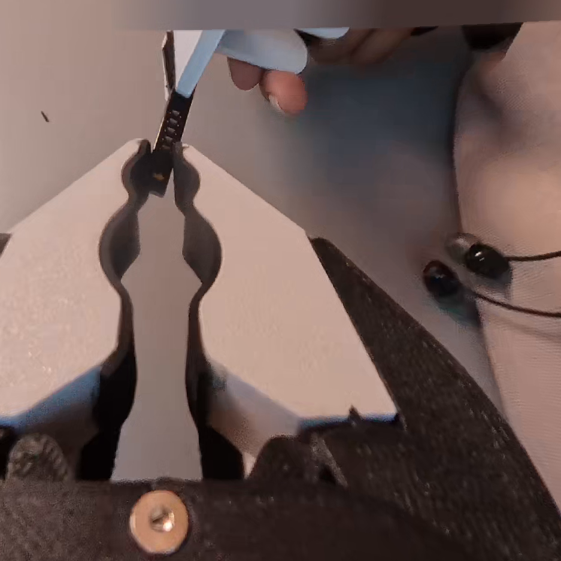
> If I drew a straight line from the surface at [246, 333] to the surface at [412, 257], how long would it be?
0.167 meters
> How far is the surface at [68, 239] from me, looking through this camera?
0.088 meters
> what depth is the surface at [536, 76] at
0.213 meters
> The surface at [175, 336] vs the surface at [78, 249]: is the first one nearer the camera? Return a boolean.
False
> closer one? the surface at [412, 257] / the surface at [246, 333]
The surface at [246, 333]
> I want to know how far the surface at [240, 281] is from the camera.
0.088 meters
